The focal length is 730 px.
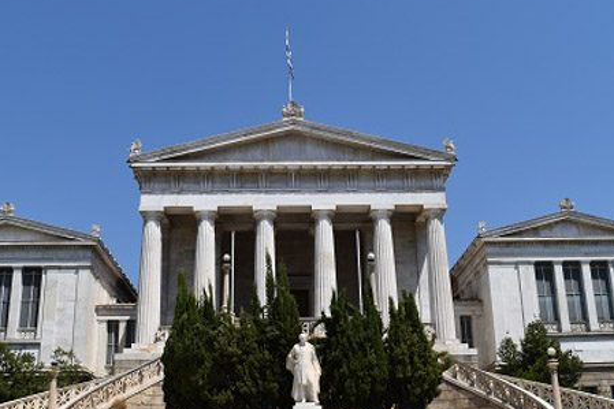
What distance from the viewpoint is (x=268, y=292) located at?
24.5 meters

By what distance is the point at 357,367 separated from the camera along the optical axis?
75.3ft

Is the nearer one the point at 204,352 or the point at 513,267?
the point at 204,352

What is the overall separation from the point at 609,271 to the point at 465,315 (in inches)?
355

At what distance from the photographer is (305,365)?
70.3 ft

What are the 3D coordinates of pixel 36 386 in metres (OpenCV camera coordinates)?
(-12.35, 8.30, 32.96)

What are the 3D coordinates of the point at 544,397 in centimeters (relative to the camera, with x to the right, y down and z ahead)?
(878, 712, 2677)

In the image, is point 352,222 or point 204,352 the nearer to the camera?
point 204,352

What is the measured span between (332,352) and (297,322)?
5.04ft

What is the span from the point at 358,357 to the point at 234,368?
397cm

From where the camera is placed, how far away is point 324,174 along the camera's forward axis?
4129 centimetres

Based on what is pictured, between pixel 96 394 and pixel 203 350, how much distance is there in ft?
18.2

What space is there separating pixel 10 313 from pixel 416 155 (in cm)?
2527

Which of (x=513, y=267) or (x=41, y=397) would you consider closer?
(x=41, y=397)

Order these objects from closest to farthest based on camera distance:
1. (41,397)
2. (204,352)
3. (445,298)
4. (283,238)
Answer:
1. (204,352)
2. (41,397)
3. (445,298)
4. (283,238)

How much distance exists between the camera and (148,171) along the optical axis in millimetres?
40609

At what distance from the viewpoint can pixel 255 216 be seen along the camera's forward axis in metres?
40.6

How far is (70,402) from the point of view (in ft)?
80.3

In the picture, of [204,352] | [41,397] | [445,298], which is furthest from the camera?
[445,298]

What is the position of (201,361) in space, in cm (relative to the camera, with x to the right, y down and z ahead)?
(-330, 494, 2275)

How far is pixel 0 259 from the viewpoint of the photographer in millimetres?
43474

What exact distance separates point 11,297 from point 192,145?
46.3 feet

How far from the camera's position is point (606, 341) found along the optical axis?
142 feet
